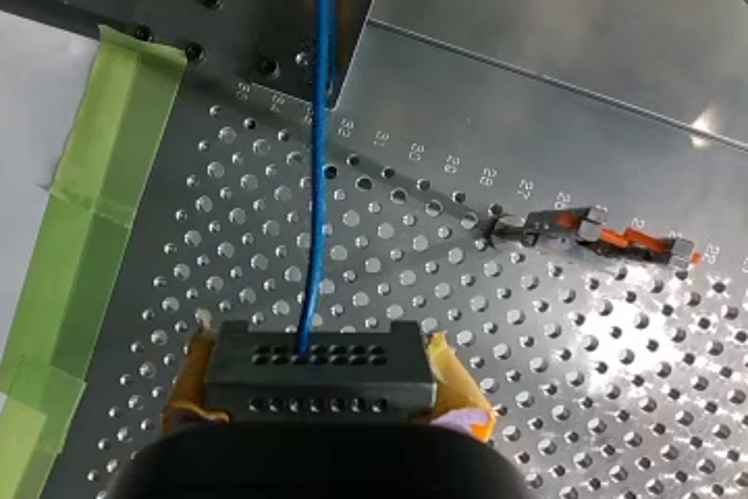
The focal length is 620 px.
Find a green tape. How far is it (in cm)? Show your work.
Position in the image: (138, 69)
Edges: (32, 260), (113, 285)
Size in the image = sqrt((113 - 32)^2 + (285 - 260)^2) = 85 px
Real size: about 4.9 cm
Distance = focal length * real size / size in the image = 620 * 4.9 / 85 = 35.7 cm
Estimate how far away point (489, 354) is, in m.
0.34
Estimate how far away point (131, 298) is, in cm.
35.5
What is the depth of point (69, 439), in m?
0.36
